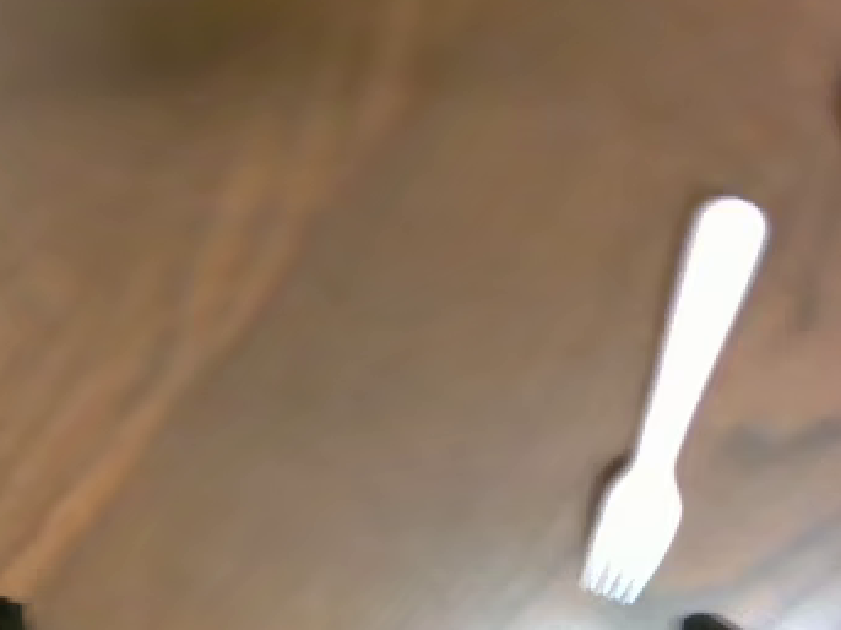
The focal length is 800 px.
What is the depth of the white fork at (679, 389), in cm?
30.4
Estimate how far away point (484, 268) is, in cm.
31.5
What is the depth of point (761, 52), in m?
0.291
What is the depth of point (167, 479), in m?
0.346
